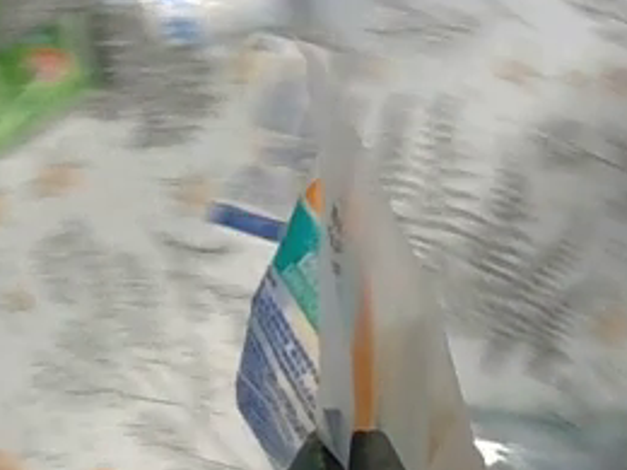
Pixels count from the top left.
Q: what is distance of the spot at (558, 307) to the camera
Measure in centimeters.
A: Roughly 41.7 cm.
Q: Please verify whether the lens is less than 20 cm from the spot at (27, 261). Yes or no?
A: no
Q: Kindly provide the distance between the spot at (223, 292) and the spot at (558, 307). Measure in centimeters.
A: About 13.9 cm, straight-line.
